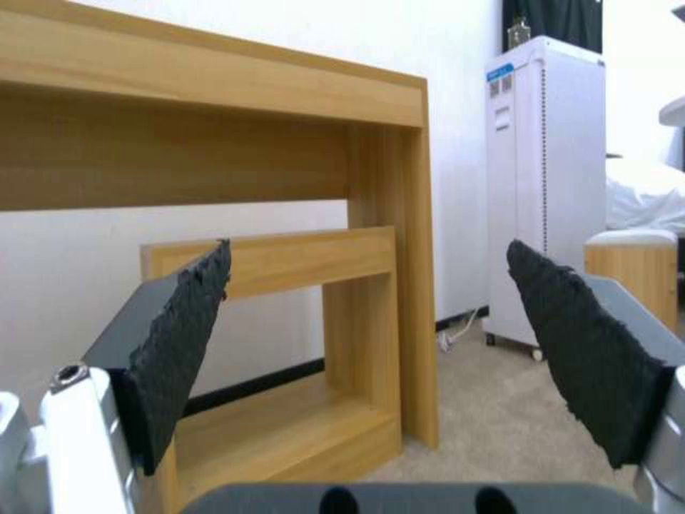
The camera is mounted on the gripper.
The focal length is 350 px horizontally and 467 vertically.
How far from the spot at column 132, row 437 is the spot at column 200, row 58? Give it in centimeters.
approx 64.1 cm
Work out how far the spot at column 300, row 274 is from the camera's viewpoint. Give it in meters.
0.766 m or so.
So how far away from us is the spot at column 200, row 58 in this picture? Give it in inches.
23.9 in, roughly.
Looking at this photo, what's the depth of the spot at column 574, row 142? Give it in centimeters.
Its depth is about 135.7 cm.
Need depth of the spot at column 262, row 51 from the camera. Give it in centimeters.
Around 67.0 cm.
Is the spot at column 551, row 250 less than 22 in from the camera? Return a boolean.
false
